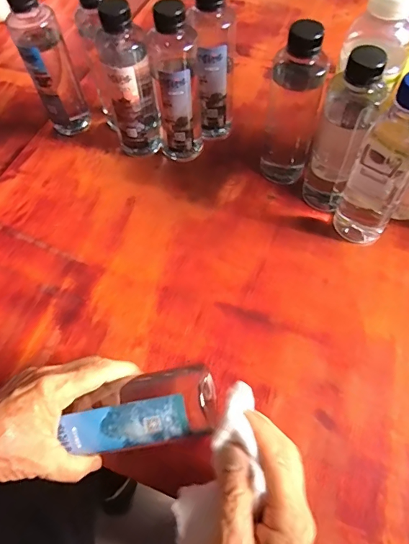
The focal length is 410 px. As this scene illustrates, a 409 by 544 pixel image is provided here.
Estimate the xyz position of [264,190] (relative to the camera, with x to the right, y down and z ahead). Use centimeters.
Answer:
(7.3, -10.0, 50.6)

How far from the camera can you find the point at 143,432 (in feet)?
0.978

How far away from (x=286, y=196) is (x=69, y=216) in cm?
26.3

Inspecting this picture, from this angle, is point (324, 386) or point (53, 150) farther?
point (53, 150)

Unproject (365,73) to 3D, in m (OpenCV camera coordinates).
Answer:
(0.136, -0.169, 0.351)

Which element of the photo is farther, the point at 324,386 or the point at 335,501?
the point at 324,386

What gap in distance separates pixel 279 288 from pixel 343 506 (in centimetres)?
20.3

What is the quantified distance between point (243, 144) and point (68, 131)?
0.811 feet

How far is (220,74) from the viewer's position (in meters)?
0.474

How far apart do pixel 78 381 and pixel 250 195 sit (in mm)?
301

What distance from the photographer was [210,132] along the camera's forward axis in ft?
1.812

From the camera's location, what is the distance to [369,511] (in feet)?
1.092

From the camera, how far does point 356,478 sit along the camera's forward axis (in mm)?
346

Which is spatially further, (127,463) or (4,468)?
(127,463)

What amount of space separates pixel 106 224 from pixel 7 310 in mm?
144

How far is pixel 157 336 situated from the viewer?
414 millimetres

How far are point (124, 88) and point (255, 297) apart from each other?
0.877 ft

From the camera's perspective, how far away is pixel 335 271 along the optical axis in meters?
0.443

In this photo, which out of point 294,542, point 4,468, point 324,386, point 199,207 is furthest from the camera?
point 199,207

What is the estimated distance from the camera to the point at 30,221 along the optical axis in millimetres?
497

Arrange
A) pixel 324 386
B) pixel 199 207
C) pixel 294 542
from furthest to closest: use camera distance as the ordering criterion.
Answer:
pixel 199 207
pixel 324 386
pixel 294 542

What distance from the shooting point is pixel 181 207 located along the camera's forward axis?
1.631 feet

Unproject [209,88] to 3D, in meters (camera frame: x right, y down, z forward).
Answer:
(0.006, -0.216, 0.486)
